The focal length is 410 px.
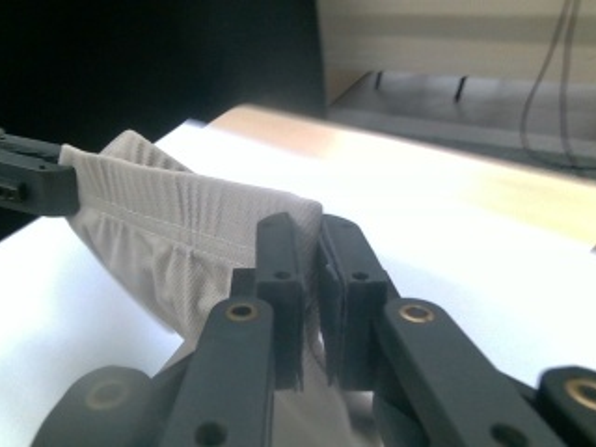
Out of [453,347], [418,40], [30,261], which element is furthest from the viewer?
[418,40]

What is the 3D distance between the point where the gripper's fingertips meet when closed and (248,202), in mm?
19

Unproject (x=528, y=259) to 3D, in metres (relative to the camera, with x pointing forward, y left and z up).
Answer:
(0.308, -0.167, -0.027)

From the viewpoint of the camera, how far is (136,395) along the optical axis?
0.169ft

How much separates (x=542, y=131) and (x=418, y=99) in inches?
21.08

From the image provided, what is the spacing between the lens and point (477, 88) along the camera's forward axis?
1.795 m

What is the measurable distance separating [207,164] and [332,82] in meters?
1.588

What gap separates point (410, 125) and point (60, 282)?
1557mm

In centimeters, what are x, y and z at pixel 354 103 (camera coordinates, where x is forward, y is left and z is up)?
(195.7, -26.7, 57.4)

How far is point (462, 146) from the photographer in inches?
60.37

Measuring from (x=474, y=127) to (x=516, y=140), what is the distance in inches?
6.61

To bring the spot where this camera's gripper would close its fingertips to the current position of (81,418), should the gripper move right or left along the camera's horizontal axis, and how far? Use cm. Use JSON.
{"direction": "left", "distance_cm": 2.7}

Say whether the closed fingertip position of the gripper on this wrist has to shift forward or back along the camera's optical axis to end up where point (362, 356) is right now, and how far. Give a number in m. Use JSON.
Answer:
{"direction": "back", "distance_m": 0.034}

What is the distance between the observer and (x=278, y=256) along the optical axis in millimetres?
84

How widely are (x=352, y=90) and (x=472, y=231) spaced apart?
1850mm

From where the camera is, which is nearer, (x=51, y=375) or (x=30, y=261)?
(x=51, y=375)

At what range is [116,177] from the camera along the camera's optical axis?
15.7cm

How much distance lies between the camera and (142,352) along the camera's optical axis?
0.311m

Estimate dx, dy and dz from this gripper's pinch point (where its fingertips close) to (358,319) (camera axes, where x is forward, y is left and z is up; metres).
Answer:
(-0.035, -0.011, -0.012)

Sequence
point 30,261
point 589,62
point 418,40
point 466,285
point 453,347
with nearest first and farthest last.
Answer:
point 453,347, point 466,285, point 30,261, point 589,62, point 418,40

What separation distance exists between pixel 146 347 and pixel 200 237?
22.9cm

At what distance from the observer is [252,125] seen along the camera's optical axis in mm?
608

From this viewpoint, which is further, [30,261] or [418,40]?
[418,40]

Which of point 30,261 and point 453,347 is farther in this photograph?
point 30,261

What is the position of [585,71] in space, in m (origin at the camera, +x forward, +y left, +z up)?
(1.211, -0.817, 0.433)

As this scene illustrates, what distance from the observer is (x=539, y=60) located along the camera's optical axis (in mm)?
1254

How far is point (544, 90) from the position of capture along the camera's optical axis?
1666mm
